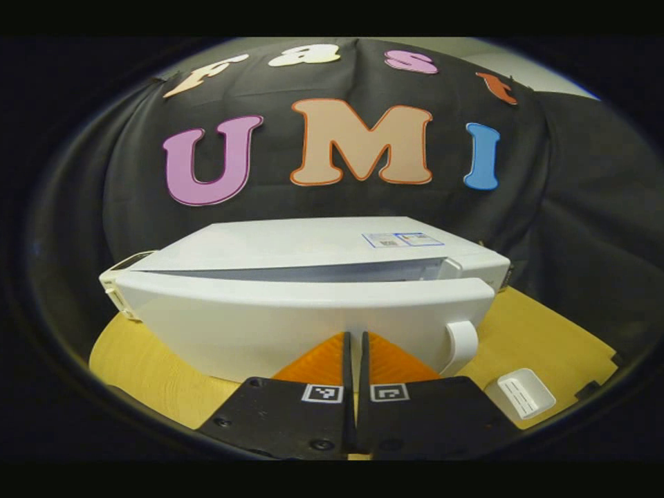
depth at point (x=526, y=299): 42.7 centimeters
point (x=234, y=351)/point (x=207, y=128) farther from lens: point (x=207, y=128)
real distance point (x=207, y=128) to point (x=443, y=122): 61.7 centimeters
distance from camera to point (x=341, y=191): 52.2 centimeters
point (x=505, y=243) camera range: 63.8 centimeters
